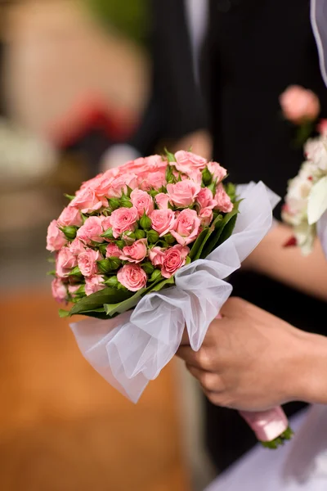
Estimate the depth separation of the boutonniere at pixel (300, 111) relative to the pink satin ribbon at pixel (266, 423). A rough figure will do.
23 cm

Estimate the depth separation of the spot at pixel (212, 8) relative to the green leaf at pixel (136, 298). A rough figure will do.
46 cm

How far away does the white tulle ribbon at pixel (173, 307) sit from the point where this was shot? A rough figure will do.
70 cm

